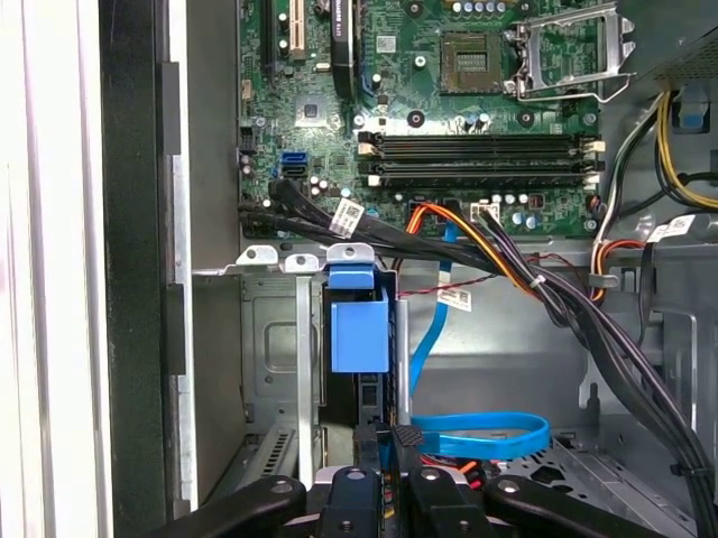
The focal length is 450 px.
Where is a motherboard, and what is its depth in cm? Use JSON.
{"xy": [379, 103], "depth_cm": 30.3}
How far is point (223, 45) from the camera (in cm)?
27.1
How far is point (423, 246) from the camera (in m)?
0.24
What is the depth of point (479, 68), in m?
0.30
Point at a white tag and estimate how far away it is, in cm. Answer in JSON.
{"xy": [348, 215], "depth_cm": 23.4}
